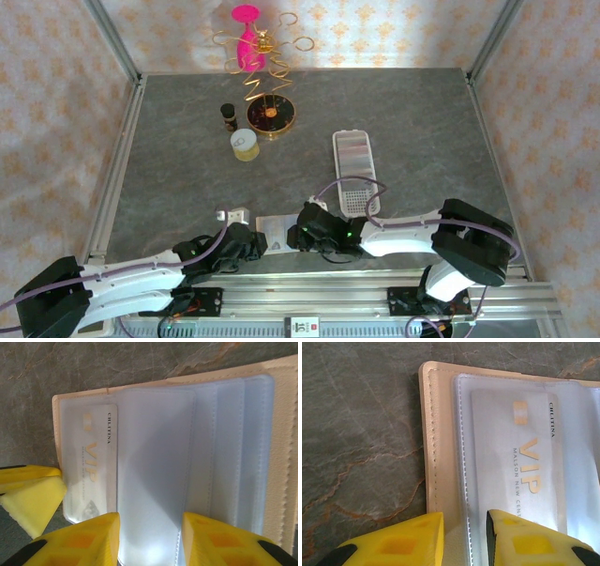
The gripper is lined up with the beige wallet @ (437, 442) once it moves 0.011 m left and 0.030 m up.
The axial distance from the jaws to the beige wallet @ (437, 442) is 0.012 m.
